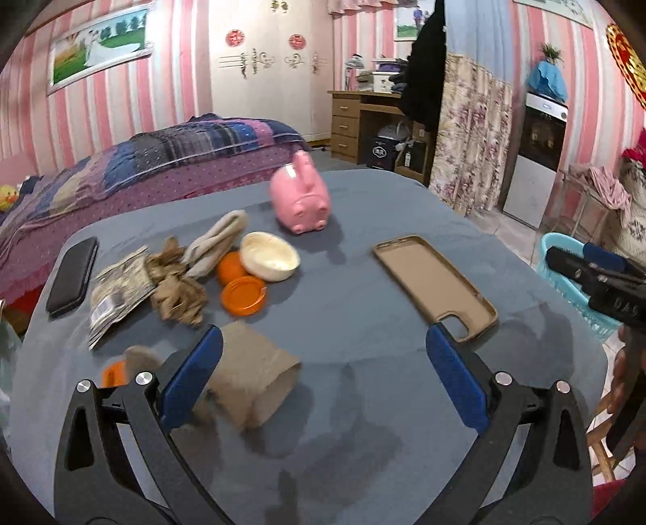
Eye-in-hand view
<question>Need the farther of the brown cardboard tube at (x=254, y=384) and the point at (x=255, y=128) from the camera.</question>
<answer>the point at (x=255, y=128)</answer>
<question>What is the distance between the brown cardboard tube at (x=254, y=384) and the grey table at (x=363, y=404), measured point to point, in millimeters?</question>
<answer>75mm</answer>
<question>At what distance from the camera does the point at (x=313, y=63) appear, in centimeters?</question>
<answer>230.5cm</answer>
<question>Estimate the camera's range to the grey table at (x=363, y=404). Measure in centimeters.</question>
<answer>14.7cm</answer>
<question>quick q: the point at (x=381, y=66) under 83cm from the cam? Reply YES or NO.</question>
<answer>NO</answer>
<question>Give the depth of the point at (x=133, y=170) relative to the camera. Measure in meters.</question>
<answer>0.783m</answer>
